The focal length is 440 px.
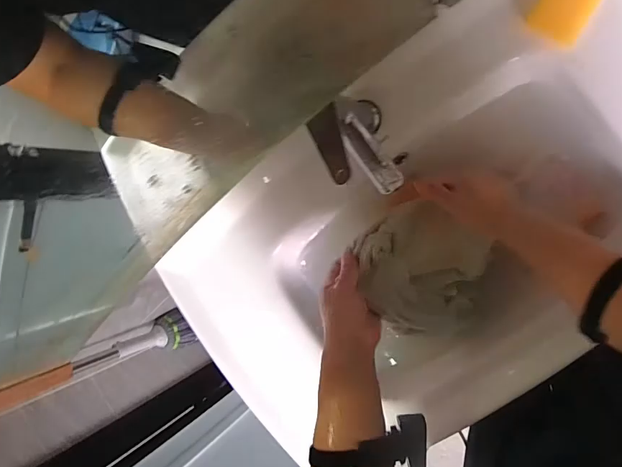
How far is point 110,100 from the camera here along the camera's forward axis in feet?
1.518

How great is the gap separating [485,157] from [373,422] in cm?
36.5

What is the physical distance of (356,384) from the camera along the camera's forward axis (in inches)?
17.87

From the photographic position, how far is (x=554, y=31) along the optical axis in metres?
0.443

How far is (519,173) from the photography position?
526mm

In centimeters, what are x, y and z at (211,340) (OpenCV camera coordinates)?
(-16.2, 16.6, 66.8)

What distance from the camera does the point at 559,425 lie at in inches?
17.39

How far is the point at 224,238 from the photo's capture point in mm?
635

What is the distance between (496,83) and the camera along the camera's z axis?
0.500 m

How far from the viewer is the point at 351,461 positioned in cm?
41.6

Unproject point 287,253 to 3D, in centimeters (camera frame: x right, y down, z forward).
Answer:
(-3.4, 2.9, 63.1)

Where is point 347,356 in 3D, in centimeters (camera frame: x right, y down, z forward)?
(3.4, 13.3, 46.4)

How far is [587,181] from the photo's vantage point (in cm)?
47.8
